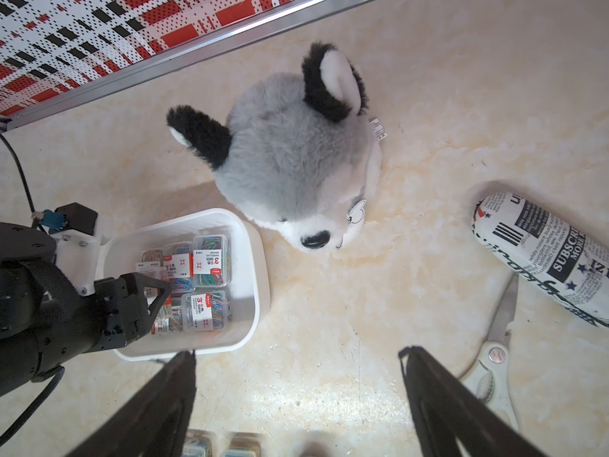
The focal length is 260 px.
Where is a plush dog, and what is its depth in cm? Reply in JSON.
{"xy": [293, 154], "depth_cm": 14.4}
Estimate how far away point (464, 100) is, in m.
0.314
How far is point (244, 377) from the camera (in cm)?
37.1
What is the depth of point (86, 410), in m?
0.451
